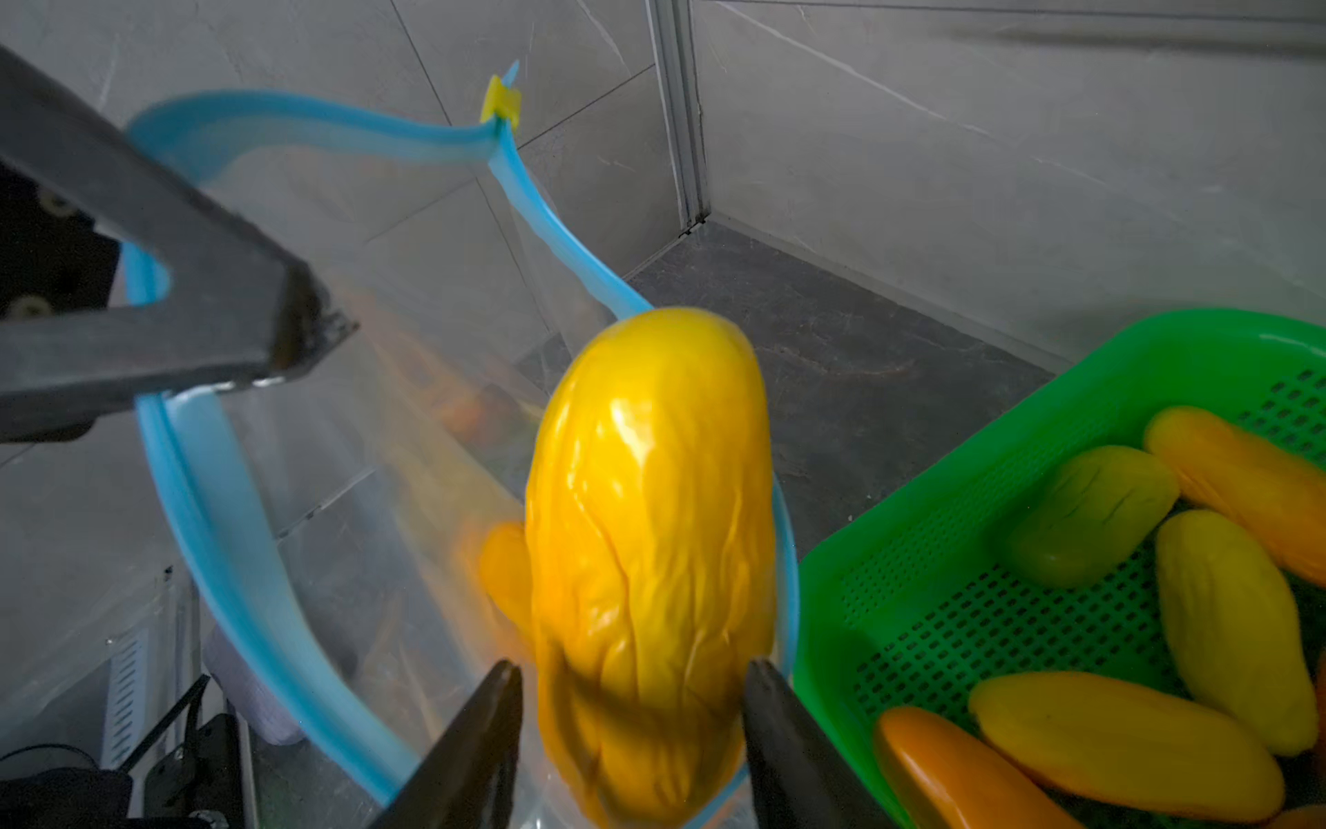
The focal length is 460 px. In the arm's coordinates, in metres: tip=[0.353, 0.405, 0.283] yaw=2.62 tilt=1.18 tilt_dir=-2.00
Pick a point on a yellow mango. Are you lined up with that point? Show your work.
Yellow mango: at (646, 538)
Where the gripper would land, going straight down: (643, 680)
Error right in the image: about 0.006 m
Error up in the image: about 0.014 m
Image right, in the arm's axes = (cos(yaw), sin(yaw)) = (cos(2.62), sin(2.62)) = (-0.867, 0.498)
Image up, in the arm's axes = (-sin(yaw), cos(yaw)) = (-0.498, -0.867)
Move = error right * image right + error up * image up = 0.006 * (-0.867, 0.498) + 0.014 * (-0.498, -0.867) = (-0.012, -0.009) m
Goal = tip + move = (0.353, 0.405) + (-0.012, -0.009) = (0.341, 0.396) m
Distance to move = sqrt((-0.012)^2 + (-0.009)^2) = 0.015 m
Lined up (within 0.02 m)? 0.015 < 0.02, so yes
